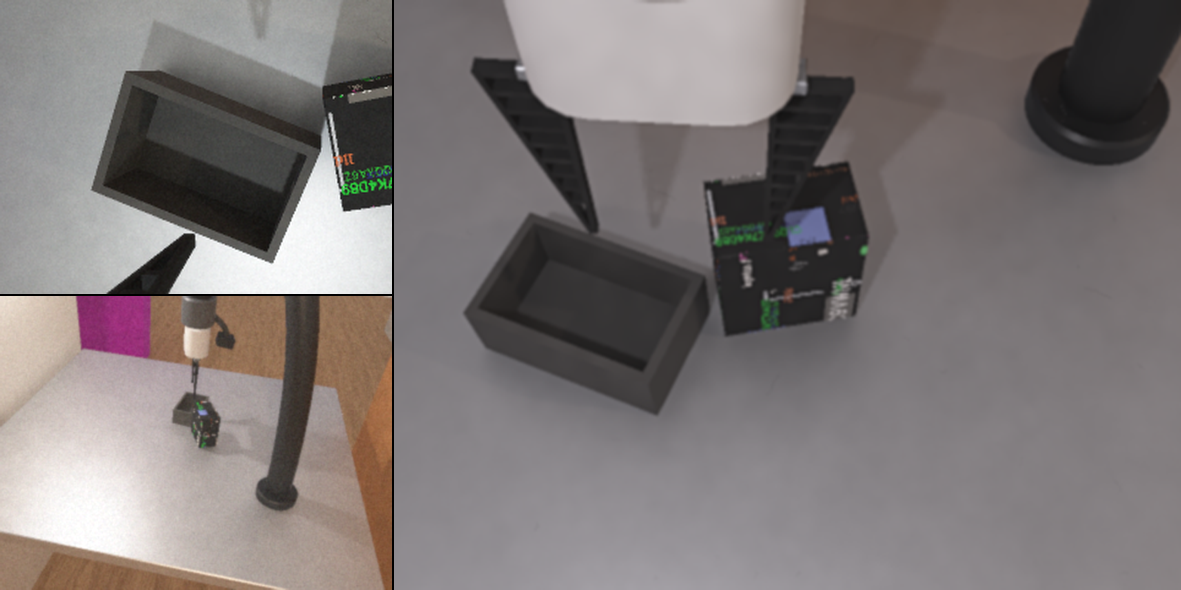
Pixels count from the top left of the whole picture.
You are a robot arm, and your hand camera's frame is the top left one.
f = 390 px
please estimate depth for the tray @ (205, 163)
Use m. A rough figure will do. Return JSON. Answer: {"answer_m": 0.25}
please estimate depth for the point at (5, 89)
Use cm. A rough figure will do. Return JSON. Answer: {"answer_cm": 29}
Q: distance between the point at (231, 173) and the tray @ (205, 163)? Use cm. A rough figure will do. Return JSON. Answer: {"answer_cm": 2}
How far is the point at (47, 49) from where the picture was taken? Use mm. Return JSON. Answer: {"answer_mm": 271}
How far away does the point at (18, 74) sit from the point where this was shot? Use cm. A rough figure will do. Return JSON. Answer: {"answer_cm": 28}
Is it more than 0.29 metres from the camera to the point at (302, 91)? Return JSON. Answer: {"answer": false}
